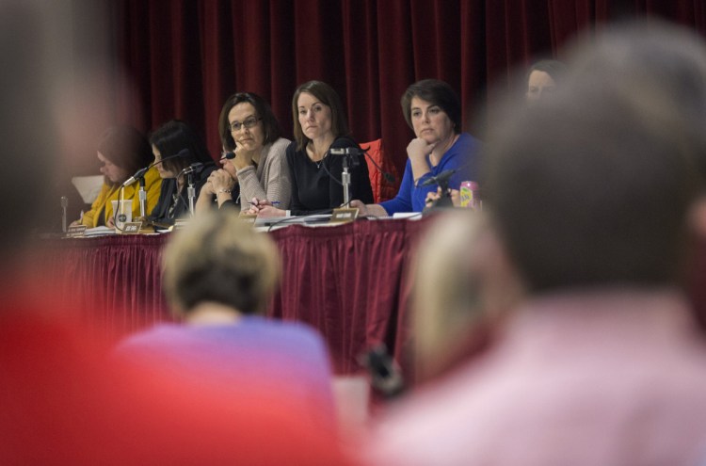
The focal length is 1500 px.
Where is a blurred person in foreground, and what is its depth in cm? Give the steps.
Position in the image: (232, 318)
Edges: (168, 245), (327, 425)
Size in pixels = sqrt((327 - 168)^2 + (425 - 245)^2) = 240 px
Real size ≈ 53.5 cm
Depth = focal length * real size / size in pixels = 1500 * 53.5 / 240 = 334.4 cm
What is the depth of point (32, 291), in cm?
242.6
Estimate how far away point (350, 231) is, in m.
5.22
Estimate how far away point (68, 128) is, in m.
2.45
